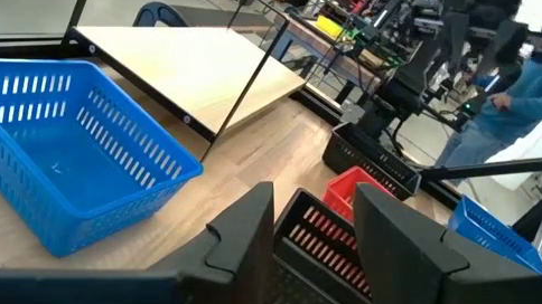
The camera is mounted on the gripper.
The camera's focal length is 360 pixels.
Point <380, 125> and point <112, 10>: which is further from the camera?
Point <112, 10>
